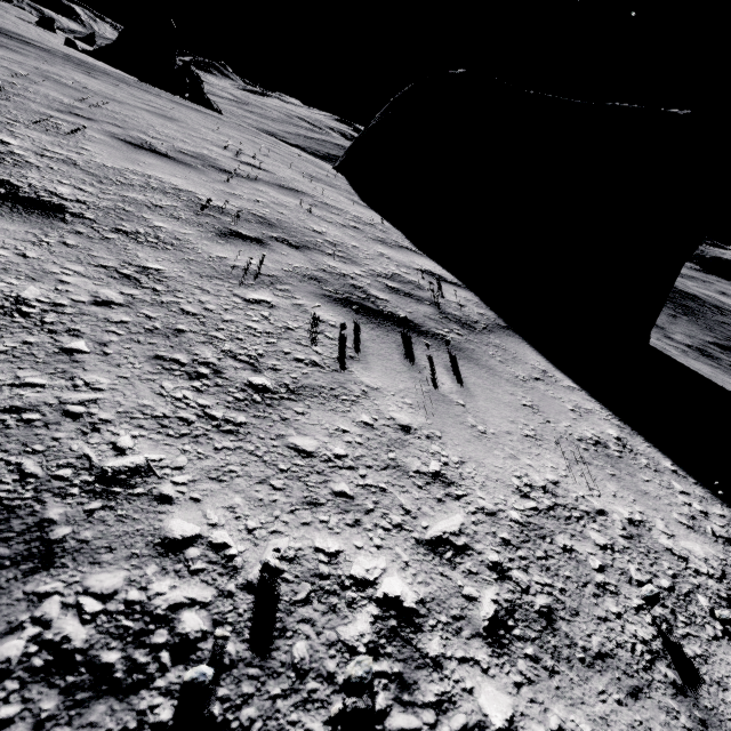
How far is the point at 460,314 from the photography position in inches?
134

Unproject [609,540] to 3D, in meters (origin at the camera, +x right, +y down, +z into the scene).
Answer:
(0.95, 0.68, 1.42)

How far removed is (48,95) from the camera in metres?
5.27

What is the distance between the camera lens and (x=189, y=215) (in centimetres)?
291

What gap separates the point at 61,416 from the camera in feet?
3.34

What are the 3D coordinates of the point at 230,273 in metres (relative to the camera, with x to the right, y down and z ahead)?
(-0.85, -0.58, 2.30)

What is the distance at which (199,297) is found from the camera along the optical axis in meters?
1.90

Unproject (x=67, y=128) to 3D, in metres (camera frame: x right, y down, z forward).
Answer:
(-3.25, -2.59, 3.99)

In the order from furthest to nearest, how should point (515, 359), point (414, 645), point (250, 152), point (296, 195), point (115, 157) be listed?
point (250, 152), point (296, 195), point (115, 157), point (515, 359), point (414, 645)

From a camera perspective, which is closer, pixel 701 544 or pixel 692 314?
pixel 701 544

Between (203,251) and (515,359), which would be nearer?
(203,251)

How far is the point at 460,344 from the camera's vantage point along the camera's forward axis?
2.77 metres

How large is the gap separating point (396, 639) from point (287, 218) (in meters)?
3.94

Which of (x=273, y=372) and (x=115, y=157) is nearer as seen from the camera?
(x=273, y=372)

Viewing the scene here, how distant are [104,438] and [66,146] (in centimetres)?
373

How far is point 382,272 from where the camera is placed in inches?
142

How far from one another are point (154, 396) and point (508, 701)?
4.14 ft

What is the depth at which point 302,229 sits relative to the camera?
3840mm

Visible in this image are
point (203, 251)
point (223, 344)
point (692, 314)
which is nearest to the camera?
point (223, 344)

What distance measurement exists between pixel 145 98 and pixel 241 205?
827 centimetres

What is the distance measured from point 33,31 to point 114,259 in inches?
1916

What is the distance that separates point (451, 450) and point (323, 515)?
0.70 m

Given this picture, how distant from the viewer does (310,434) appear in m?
1.32
